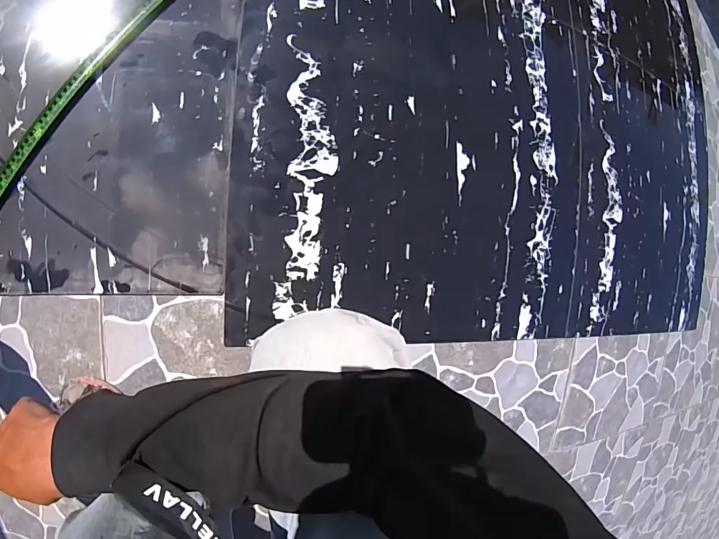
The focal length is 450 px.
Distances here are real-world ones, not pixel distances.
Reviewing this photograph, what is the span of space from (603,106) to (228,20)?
699 millimetres

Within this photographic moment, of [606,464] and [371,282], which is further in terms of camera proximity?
[606,464]

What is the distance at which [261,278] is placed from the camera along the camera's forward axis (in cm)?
55.9

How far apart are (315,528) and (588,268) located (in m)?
0.678

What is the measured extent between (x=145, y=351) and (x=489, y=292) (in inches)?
20.28

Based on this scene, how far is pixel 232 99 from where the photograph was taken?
1.701 feet

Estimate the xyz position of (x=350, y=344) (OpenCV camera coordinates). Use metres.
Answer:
(-0.006, 0.057, 0.338)

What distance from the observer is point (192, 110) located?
50.3 cm

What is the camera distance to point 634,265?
0.819m

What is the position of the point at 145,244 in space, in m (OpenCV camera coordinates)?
(-0.264, -0.035, 0.505)

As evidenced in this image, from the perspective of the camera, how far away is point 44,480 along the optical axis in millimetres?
222

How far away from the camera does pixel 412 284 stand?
0.634 m

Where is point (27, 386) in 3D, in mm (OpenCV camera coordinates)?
(-453, 153, 467)

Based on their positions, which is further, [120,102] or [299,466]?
[120,102]

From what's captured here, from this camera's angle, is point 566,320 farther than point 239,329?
Yes

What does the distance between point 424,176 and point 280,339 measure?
371 mm

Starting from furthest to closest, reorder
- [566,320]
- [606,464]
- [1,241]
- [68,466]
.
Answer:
[606,464]
[566,320]
[1,241]
[68,466]

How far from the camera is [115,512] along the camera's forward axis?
1.055 ft

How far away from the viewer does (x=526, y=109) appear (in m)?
0.677

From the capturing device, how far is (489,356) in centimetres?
70.7

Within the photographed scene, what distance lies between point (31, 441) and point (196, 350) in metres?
0.314

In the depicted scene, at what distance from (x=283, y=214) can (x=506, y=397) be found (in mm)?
501

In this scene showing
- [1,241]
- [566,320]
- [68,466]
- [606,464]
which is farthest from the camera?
[606,464]
